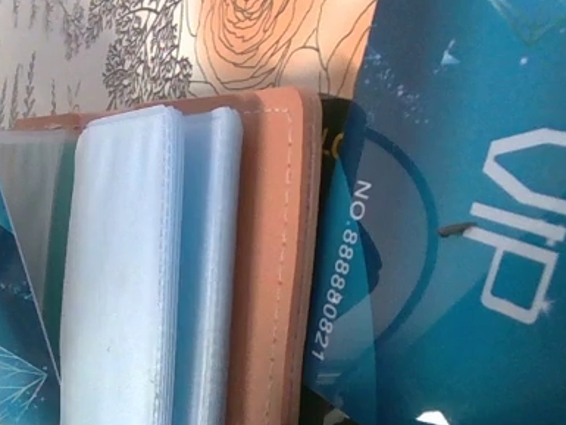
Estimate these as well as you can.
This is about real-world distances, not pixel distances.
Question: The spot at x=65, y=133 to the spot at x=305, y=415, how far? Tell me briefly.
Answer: Roughly 10.3 centimeters in a straight line.

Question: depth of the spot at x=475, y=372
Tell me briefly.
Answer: Close to 7.4 centimeters.

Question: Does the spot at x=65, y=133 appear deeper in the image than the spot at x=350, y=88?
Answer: Yep.

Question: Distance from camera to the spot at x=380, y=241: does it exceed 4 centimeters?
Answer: Yep.

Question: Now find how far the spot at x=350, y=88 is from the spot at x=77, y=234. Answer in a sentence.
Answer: My estimate is 7.2 centimeters.

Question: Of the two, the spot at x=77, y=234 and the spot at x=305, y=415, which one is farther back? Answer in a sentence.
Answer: That's the spot at x=77, y=234.

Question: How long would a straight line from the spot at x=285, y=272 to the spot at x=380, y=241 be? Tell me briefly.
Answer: Just about 1.5 centimeters.

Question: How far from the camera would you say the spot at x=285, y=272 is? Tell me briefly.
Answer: Close to 9.4 centimeters.

